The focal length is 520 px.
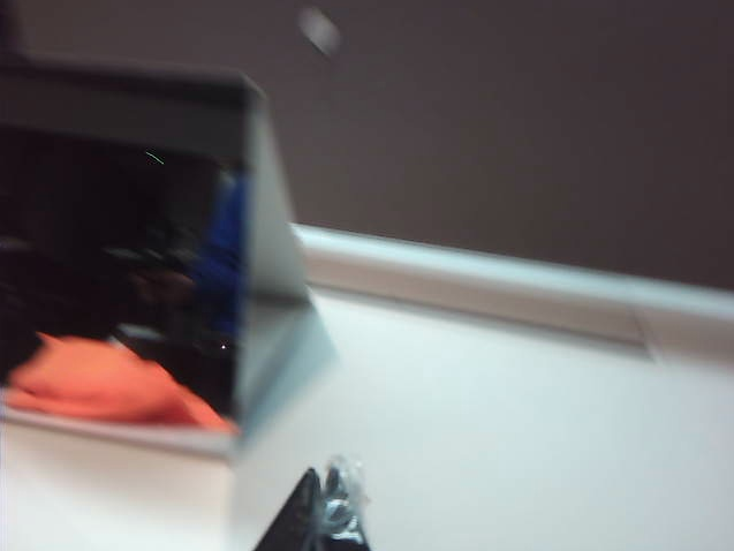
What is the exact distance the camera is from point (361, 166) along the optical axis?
2.092 feet

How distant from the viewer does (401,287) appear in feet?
1.93

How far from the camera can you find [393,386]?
422mm

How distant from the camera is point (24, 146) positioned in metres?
0.35

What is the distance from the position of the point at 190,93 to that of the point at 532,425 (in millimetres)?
326

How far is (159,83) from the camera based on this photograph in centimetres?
31.6

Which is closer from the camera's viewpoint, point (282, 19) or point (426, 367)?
point (426, 367)

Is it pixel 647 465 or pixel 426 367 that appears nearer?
pixel 647 465

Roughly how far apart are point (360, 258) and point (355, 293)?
96 mm

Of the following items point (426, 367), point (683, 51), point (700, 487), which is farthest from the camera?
point (683, 51)

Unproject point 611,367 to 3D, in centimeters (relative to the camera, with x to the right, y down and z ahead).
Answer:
(22.0, 8.3, 47.2)

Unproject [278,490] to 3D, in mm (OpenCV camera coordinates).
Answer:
(-53, 130, 318)

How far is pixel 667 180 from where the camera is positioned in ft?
1.83

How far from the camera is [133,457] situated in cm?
33.4

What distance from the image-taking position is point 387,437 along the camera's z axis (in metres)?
0.37

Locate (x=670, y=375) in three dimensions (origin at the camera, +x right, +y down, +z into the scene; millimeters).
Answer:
(271, 89, 467)

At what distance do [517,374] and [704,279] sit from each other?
29.8 cm

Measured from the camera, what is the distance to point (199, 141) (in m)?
0.33

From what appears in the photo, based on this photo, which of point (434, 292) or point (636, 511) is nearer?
point (636, 511)

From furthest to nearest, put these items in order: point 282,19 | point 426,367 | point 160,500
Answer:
point 282,19
point 426,367
point 160,500

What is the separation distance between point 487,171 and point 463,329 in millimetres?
198

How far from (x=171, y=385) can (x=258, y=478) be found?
0.292 ft

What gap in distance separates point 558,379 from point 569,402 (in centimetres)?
3.1
